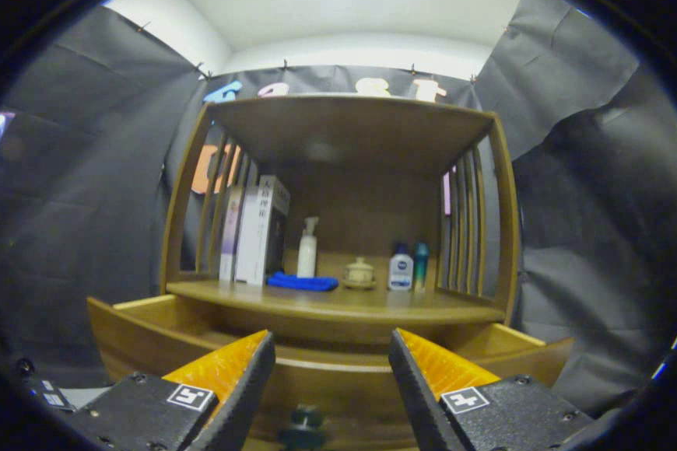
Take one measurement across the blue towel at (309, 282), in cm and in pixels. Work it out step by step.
Physical size ~ 14.8 cm
Edges: (269, 278), (337, 286)
Apparent size = sqrt((337 - 269)**2 + (286 - 278)**2) = 68 px
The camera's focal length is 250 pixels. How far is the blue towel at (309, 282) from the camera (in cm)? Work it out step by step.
Distance = focal length * physical size / apparent size = 250 * 14.8 / 68 = 54.4 cm
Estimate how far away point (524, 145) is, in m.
0.757
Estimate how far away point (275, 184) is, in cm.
53.5
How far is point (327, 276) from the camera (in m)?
0.665
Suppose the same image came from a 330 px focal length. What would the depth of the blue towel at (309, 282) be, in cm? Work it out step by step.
Distance = focal length * physical size / apparent size = 330 * 14.8 / 68 = 71.8 cm
